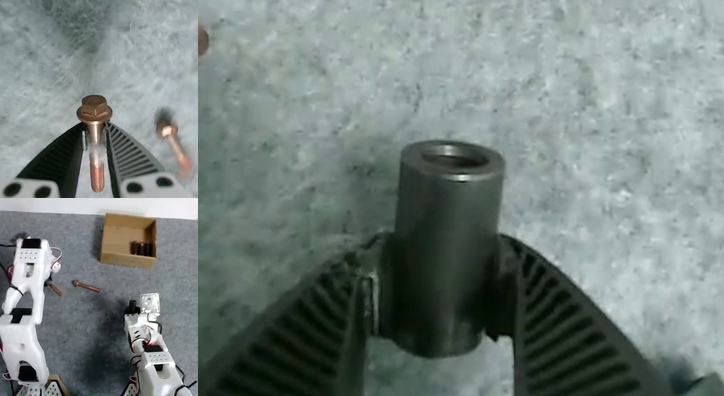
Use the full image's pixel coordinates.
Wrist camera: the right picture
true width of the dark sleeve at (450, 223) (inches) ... 0.7
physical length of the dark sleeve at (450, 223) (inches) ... 1.5
